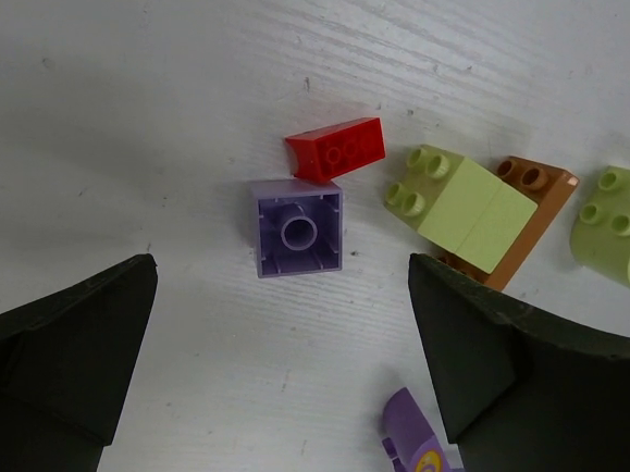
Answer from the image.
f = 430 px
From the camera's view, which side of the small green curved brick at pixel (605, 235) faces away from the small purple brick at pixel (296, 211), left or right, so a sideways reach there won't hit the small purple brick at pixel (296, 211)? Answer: Right
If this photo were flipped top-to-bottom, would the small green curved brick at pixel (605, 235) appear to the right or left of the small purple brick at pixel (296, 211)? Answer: Right
